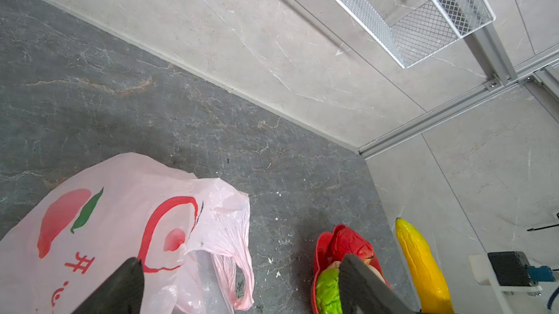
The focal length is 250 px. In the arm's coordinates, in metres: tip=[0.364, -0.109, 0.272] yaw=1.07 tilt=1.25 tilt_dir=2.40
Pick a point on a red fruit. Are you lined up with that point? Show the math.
Red fruit: at (62, 210)
Going straight down, the gripper lands at: (157, 305)
Error right in the image ≈ -0.064 m
Error up in the image ≈ 0.065 m
Image right, in the arm's axes = (cos(yaw), sin(yaw)) = (cos(1.07), sin(1.07)) = (0.480, 0.877)
Image up, in the arm's axes = (-sin(yaw), cos(yaw)) = (-0.877, 0.480)
Move = error right × image right + error up × image up = -0.064 × (0.480, 0.877) + 0.065 × (-0.877, 0.480) = (-0.088, -0.025) m
Goal = tip + move = (0.364, -0.109) + (-0.088, -0.025) = (0.276, -0.134) m
Distance to move = √((-0.088)² + (-0.025)²) = 0.091 m
Lined up (within 0.02 m)? 0.091 ≥ 0.02, so no
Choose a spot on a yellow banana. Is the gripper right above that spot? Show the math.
Yellow banana: at (430, 282)
Going straight down, the gripper lands at: (157, 305)
Error right in the image ≈ 0.345 m
Error up in the image ≈ 0.044 m
Image right, in the arm's axes = (cos(yaw), sin(yaw)) = (cos(1.07), sin(1.07)) = (0.480, 0.877)
Image up, in the arm's axes = (-sin(yaw), cos(yaw)) = (-0.877, 0.480)
Move = error right × image right + error up × image up = 0.345 × (0.480, 0.877) + 0.044 × (-0.877, 0.480) = (0.127, 0.324) m
Goal = tip + move = (0.364, -0.109) + (0.127, 0.324) = (0.491, 0.215) m
Distance to move = √(0.127² + 0.324²) = 0.348 m
Lined up (within 0.02 m)? 0.348 ≥ 0.02, so no
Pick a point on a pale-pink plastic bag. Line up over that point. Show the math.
Pale-pink plastic bag: at (134, 207)
Going straight down, the gripper lands at: (157, 305)
Error right in the image ≈ -0.018 m
Error up in the image ≈ 0.064 m
Image right, in the arm's axes = (cos(yaw), sin(yaw)) = (cos(1.07), sin(1.07)) = (0.480, 0.877)
Image up, in the arm's axes = (-sin(yaw), cos(yaw)) = (-0.877, 0.480)
Move = error right × image right + error up × image up = -0.018 × (0.480, 0.877) + 0.064 × (-0.877, 0.480) = (-0.065, 0.015) m
Goal = tip + move = (0.364, -0.109) + (-0.065, 0.015) = (0.299, -0.094) m
Distance to move = √((-0.065)² + 0.015²) = 0.067 m
Lined up already (within 0.02 m)? 0.067 ≥ 0.02, so no
